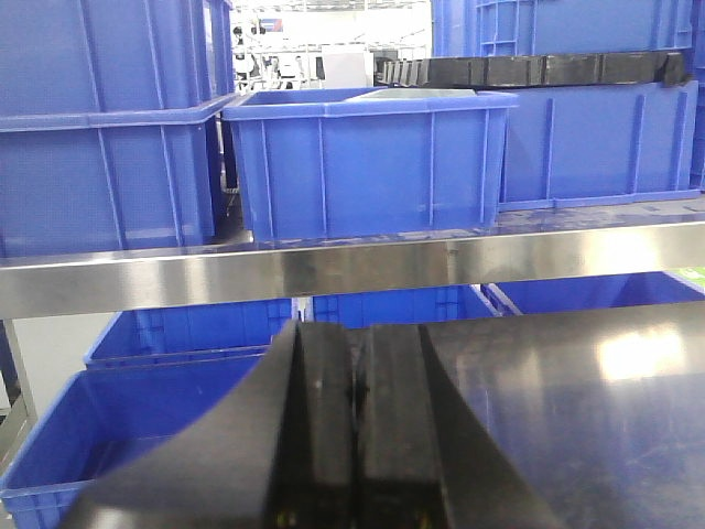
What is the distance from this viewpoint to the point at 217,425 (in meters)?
0.076

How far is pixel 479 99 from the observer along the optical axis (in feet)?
2.092

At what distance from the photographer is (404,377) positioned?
0.096 meters

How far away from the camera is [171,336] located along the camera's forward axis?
1.401 metres

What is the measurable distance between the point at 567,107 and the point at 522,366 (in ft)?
1.302

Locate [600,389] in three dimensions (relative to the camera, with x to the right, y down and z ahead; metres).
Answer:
(0.244, 0.138, 0.511)

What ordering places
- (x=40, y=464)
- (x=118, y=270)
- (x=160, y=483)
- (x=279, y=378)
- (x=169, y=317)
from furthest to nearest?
1. (x=169, y=317)
2. (x=40, y=464)
3. (x=118, y=270)
4. (x=279, y=378)
5. (x=160, y=483)

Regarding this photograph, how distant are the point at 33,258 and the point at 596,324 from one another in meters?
0.646

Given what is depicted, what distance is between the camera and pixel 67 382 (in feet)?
3.399

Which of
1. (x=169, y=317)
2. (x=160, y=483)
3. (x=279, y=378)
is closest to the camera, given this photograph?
(x=160, y=483)

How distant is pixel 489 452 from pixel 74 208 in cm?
63.6

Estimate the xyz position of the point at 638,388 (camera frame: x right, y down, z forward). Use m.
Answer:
(0.277, 0.136, 0.507)

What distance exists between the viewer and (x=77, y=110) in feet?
1.946

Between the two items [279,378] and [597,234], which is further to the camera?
[597,234]

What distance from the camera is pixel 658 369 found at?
53.7 cm

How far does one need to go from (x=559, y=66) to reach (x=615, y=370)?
0.416 meters

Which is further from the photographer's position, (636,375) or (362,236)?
(362,236)

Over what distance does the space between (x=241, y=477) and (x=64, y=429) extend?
1.079 meters

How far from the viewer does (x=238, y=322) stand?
1.443 meters

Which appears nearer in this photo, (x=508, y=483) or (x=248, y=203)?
(x=508, y=483)

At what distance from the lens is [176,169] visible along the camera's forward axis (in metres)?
0.630

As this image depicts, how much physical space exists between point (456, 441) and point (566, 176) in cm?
78.3

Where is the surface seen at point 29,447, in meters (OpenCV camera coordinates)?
(-0.488, 0.326, 0.866)
